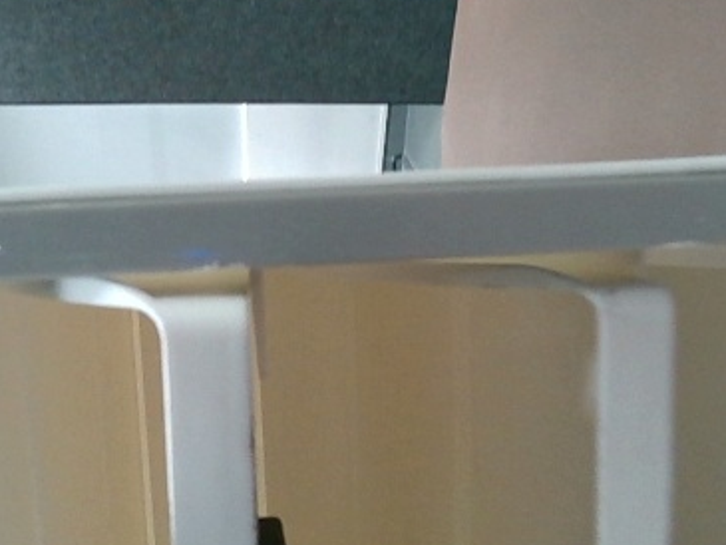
Estimate, in the real 3D scene, the distance from point [14, 229] to point [631, 239]. (Unit: millimetres)

Around 87 mm

Report the depth value at point [518, 408]. (Unit: millimetres)

Around 182 mm

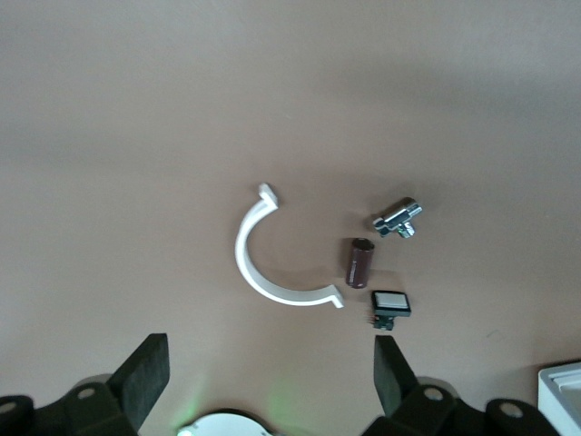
Estimate, in the real 3D scene, the distance from point [154, 43] to point [361, 319]. (Unit: millimetres)

Around 437 mm

Report the depth value at point [349, 209]. (Unit: millimetres)

Around 436 mm

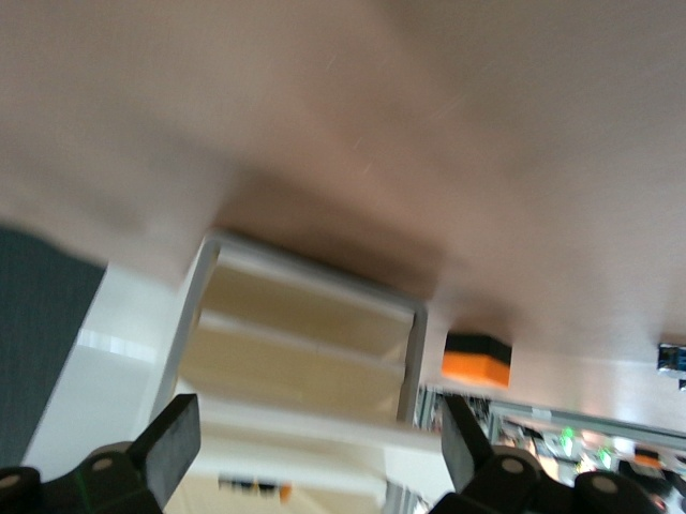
Estimate, in the real 3D scene, the distance from point [443, 450] to point [443, 105]. (Unit: millimetres)

Around 152 mm

Report the depth value at point [509, 93]. (Unit: millimetres)

Around 181 mm

